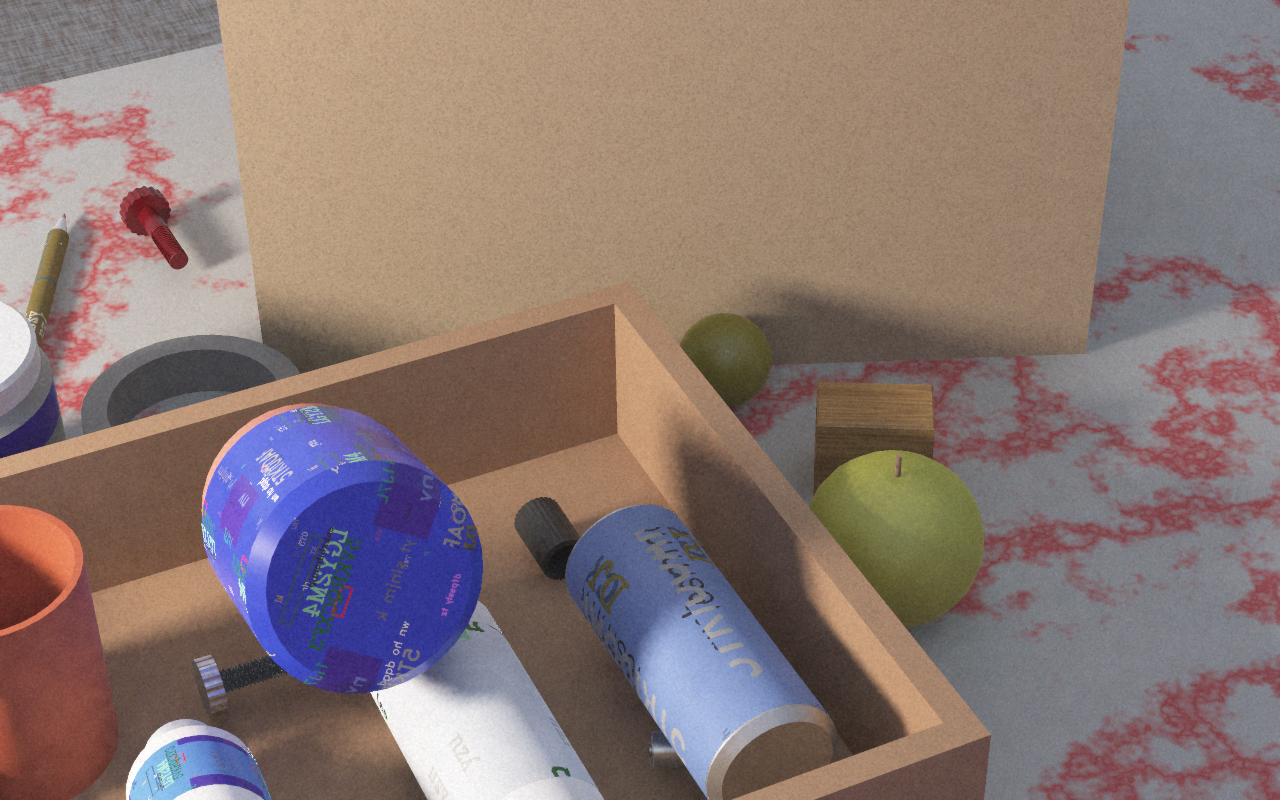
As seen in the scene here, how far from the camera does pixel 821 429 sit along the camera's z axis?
104.0 centimetres

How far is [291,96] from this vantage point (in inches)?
40.97

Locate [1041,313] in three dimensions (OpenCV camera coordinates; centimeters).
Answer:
(18.5, -4.0, 113.0)

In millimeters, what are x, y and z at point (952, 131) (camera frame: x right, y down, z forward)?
(136, -117, 1066)

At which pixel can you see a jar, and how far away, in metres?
(340,548), 0.851 metres

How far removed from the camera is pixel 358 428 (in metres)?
0.898

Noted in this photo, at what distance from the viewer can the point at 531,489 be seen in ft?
3.507

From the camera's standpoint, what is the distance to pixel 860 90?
1.051 meters

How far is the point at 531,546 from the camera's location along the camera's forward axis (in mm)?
1022

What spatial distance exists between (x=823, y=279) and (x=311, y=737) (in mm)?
322

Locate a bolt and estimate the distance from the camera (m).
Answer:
(229, 680), 0.958 m

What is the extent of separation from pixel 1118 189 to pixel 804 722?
1.569 feet

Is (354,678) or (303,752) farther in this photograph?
(303,752)

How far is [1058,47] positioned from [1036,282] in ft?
0.402

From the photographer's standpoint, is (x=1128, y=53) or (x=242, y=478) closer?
(x=242, y=478)

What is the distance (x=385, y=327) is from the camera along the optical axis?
3.668 ft

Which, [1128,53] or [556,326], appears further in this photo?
[1128,53]

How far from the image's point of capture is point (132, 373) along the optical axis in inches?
43.49
